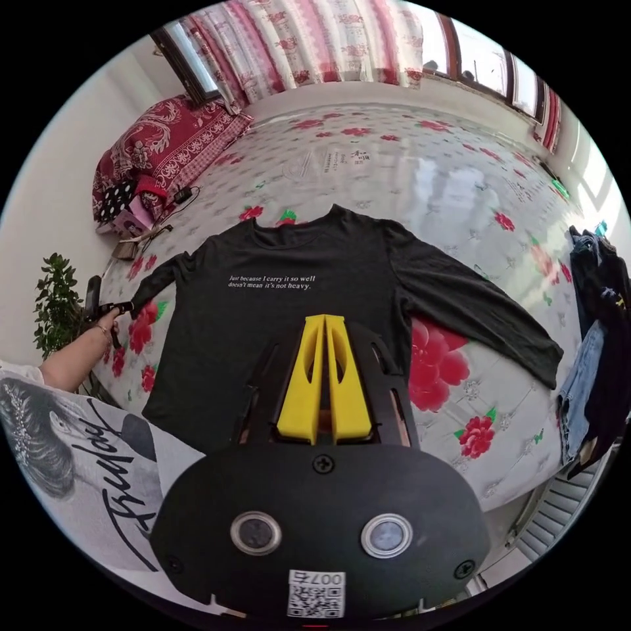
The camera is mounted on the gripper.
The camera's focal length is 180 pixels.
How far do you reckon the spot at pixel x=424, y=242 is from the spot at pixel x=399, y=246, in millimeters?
68 mm or so.

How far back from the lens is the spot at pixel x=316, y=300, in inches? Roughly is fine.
Maybe 14 in.

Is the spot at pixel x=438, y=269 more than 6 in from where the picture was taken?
yes

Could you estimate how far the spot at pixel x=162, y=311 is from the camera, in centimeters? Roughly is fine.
Maybe 47 cm.

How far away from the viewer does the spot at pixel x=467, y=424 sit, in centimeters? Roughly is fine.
23 cm or so.

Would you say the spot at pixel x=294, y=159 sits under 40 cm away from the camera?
no

